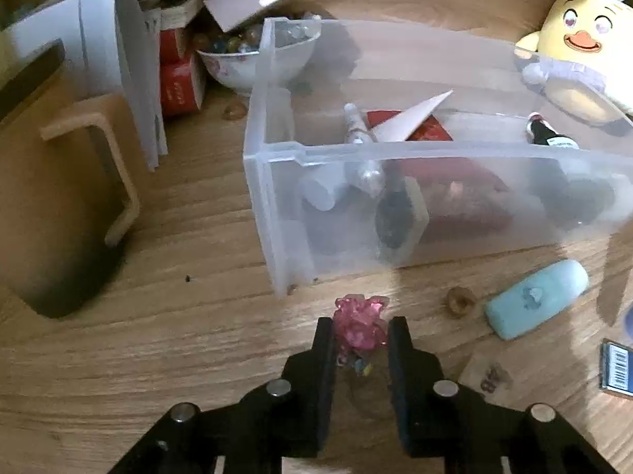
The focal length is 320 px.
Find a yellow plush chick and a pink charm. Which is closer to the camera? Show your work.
Yellow plush chick: at (589, 28), depth ≈ 22.4 cm
Pink charm: at (359, 325), depth ≈ 13.2 cm
Comparison: 13.2 < 22.4
Closer: pink charm
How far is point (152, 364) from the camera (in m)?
0.11
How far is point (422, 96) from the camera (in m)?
0.24
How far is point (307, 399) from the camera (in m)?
0.08
